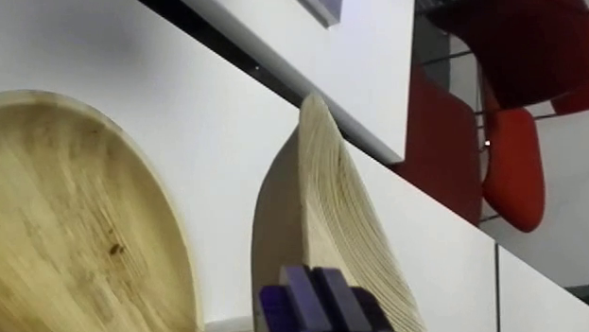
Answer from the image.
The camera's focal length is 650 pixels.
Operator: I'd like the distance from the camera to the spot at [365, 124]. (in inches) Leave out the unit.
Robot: 28.6
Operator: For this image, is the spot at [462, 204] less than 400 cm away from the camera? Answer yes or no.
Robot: Yes.
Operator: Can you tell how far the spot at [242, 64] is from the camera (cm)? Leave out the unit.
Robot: 61.4
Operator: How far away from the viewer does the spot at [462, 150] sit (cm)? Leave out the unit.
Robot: 182.7
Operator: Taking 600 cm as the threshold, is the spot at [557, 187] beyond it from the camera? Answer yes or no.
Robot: No.
